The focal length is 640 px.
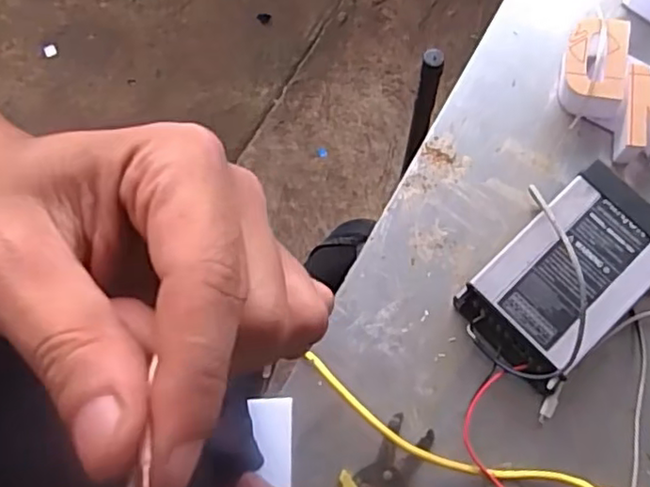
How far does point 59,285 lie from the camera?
0.516 feet

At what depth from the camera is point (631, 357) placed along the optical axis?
0.539 m

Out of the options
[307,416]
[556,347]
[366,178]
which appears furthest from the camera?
[366,178]

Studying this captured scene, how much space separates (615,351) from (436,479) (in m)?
0.193

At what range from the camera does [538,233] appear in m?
0.526

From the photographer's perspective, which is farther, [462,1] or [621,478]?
[462,1]

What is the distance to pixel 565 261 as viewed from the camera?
516 millimetres

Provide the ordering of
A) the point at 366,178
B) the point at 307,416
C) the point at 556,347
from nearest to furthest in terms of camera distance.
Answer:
the point at 556,347, the point at 307,416, the point at 366,178

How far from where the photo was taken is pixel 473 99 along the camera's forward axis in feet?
2.047

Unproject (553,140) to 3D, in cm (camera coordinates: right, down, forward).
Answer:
(22.0, -9.9, 59.4)

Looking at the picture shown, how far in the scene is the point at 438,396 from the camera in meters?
0.552

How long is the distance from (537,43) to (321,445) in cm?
45.0

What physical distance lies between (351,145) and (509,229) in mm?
923

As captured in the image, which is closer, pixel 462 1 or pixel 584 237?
pixel 584 237

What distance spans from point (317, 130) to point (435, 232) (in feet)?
3.119

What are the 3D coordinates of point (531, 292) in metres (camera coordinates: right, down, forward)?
(0.172, 0.041, 0.516)

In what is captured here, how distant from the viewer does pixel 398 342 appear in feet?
1.867

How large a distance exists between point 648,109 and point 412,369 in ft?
1.049

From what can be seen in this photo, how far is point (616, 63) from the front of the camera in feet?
1.886

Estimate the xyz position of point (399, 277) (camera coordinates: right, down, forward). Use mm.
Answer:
(69, 31, 583)

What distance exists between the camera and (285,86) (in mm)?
1541

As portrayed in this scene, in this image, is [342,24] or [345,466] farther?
[342,24]

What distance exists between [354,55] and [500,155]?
101.7 centimetres
